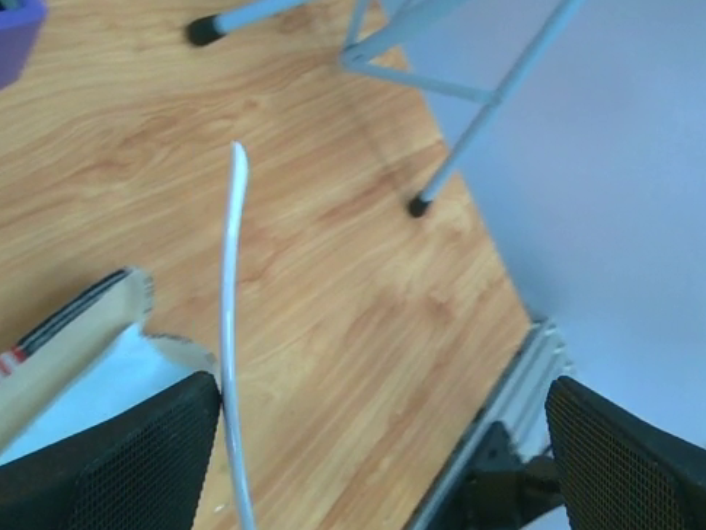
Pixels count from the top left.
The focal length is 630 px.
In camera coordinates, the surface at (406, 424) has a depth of 22.4 inches.
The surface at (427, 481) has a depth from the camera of 22.4 inches.
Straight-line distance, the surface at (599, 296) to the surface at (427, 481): 14.2 inches.
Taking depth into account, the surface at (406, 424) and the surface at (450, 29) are 17.7 inches apart.
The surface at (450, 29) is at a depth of 28.8 inches.
